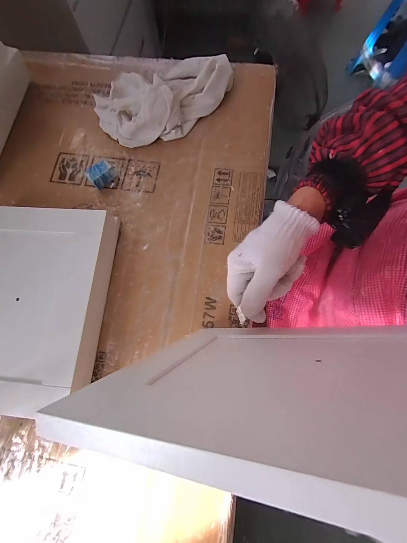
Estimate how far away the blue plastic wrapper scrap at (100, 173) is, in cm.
38.2
